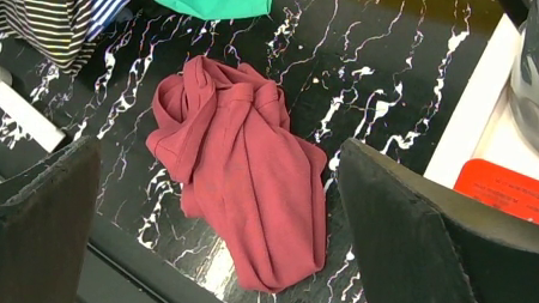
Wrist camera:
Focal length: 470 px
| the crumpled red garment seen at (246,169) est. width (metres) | 0.139 |
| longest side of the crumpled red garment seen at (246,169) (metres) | 0.260 |
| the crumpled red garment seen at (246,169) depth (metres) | 0.457 |
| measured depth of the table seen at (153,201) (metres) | 0.544 |
